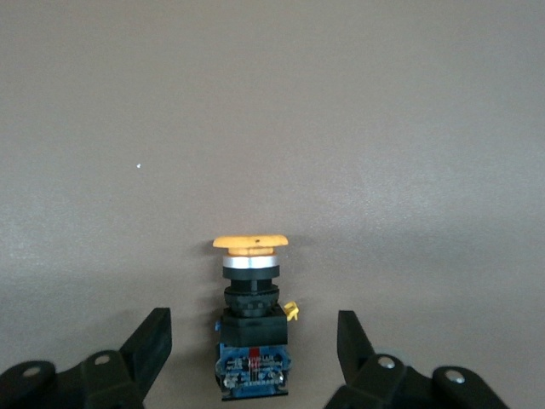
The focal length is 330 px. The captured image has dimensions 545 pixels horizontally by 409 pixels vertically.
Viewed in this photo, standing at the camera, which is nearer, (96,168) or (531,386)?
(96,168)

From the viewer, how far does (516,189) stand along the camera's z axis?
0.223 meters

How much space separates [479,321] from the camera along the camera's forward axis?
0.207 metres

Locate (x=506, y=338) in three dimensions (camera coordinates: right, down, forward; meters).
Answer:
(0.147, 0.083, 0.209)

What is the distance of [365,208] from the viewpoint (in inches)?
8.06

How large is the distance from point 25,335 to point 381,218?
0.676 ft

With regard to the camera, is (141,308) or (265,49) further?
(265,49)

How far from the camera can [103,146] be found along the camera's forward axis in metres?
0.184

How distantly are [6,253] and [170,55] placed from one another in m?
0.141

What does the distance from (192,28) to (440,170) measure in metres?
0.181

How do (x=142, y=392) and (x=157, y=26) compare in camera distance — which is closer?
(x=142, y=392)

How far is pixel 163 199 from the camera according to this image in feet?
0.611

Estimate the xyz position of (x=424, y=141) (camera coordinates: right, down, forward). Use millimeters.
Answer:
(99, -44, 217)

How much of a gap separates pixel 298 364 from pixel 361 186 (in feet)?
0.367

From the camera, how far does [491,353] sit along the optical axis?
20.6 cm

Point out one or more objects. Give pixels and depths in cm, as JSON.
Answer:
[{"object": "button", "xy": [251, 319], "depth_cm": 15.9}]

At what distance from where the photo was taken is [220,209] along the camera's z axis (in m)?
0.191

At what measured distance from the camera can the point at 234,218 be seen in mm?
192
